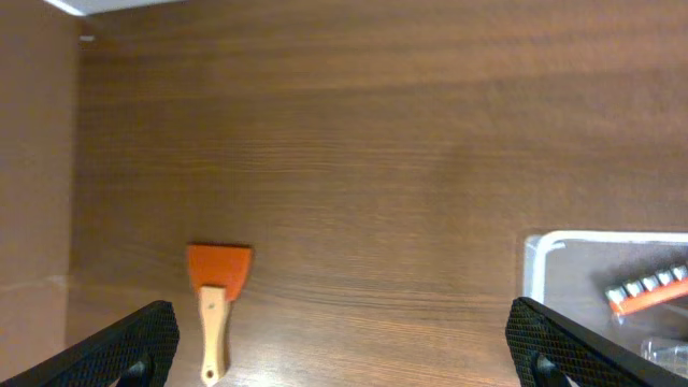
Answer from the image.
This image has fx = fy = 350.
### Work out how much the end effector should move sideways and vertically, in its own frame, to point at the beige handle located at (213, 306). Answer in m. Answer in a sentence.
To center the beige handle located at (213, 306) on the tool axis, the gripper moves 0.172 metres to the left and 0.260 metres down.

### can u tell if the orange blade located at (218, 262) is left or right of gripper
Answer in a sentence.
In this image, the orange blade located at (218, 262) sits on the gripper's left.

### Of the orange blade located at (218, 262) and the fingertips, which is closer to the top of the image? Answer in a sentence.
The orange blade located at (218, 262) is closer to the top edge than the fingertips.

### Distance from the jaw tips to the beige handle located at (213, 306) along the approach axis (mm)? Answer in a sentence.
Along the gripper's pointing direction, the beige handle located at (213, 306) lies ahead of the fingertips by 272 millimetres.

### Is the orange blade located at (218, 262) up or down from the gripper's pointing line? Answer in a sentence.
In the tool frame, the vertical direction toward the orange blade located at (218, 262) is down.

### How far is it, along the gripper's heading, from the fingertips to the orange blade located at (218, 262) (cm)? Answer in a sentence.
Depth-wise, along the approach, the orange blade located at (218, 262) lies in front of the fingers by 30.5 centimetres.

